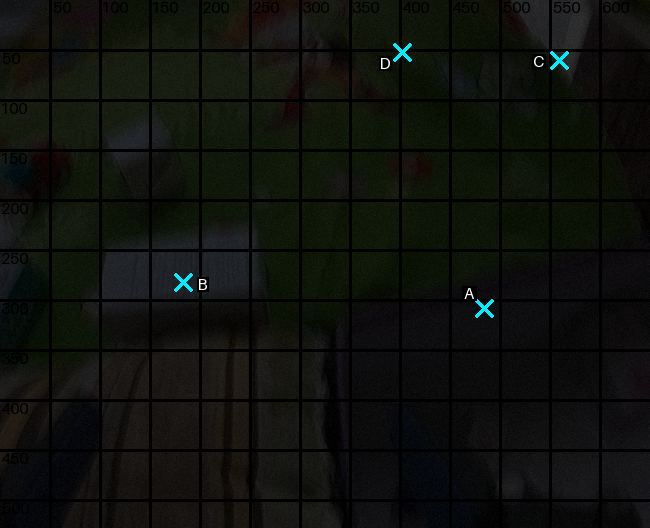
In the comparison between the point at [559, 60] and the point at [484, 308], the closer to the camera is the point at [484, 308].
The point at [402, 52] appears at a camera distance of 334 mm.
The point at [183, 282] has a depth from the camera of 192 mm.
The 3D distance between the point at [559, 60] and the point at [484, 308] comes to 874 mm.
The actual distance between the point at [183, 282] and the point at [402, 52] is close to 278 mm.
